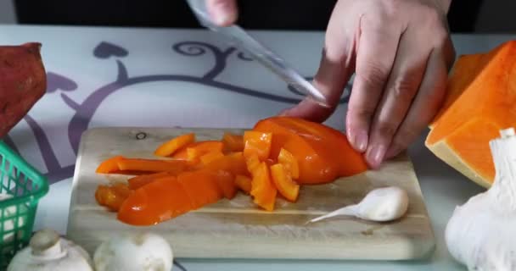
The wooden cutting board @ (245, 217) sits 30.4in from the camera.
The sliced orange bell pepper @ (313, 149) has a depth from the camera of 32.3in.
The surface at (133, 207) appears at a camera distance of 30.0in.
